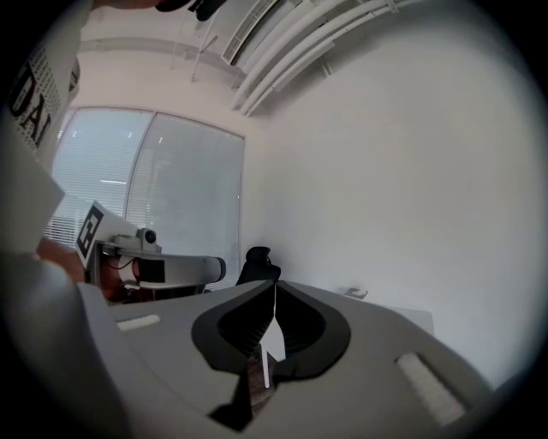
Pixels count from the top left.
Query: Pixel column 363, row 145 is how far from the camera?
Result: It's roughly 0.700m from the lens.
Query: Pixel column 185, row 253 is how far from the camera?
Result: It's roughly 1.061m from the lens.
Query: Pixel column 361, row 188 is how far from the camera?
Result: It's roughly 0.731m from the lens.
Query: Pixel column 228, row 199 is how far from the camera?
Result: It's roughly 1.355m from the lens.
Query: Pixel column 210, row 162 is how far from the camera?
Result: It's roughly 1.247m from the lens.
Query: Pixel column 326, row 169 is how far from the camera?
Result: It's roughly 0.945m from the lens.
